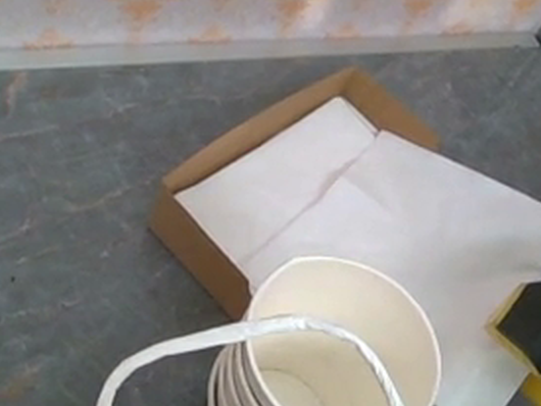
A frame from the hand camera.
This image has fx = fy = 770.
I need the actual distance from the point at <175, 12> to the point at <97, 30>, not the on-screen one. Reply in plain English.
The vector from the point at <175, 12> to the point at <97, 30> has a length of 68 millimeters.
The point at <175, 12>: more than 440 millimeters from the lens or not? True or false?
True
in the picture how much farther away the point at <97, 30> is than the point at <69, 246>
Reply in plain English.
The range offset of the point at <97, 30> beyond the point at <69, 246> is 124 millimeters.
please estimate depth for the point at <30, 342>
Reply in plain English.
From the viewpoint of this photo, the point at <30, 342> is 473 millimeters away.
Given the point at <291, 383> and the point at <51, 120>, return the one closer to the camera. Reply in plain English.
Between the point at <291, 383> and the point at <51, 120>, the one that comes first in depth is the point at <291, 383>.
